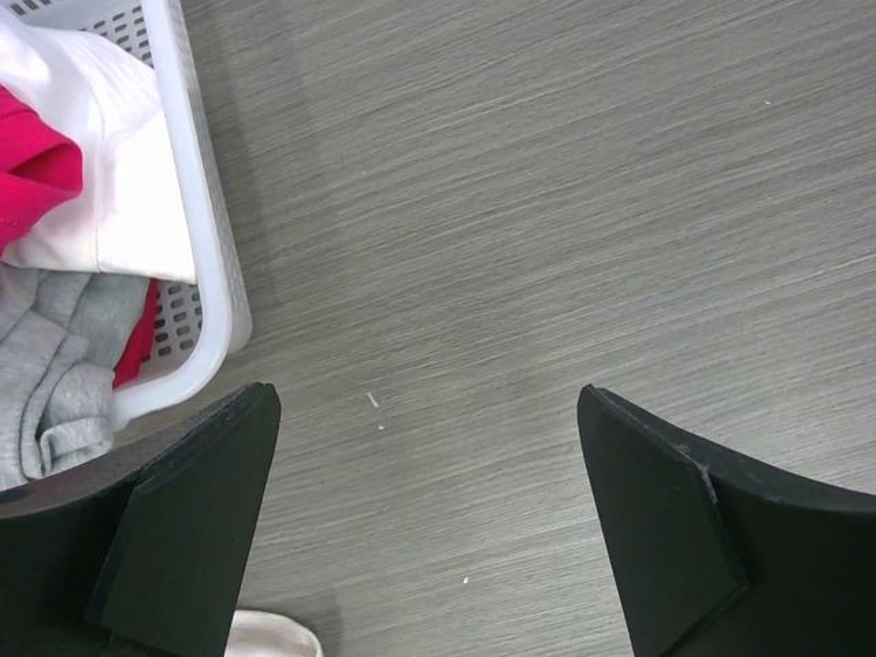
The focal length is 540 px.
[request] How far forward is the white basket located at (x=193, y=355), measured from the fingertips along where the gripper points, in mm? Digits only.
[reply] 65
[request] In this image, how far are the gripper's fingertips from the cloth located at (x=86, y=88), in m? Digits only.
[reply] 0.317
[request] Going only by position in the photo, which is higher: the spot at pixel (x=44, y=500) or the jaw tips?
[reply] the jaw tips
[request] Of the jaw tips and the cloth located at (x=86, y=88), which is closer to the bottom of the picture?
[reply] the jaw tips
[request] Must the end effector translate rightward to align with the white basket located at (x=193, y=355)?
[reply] nope
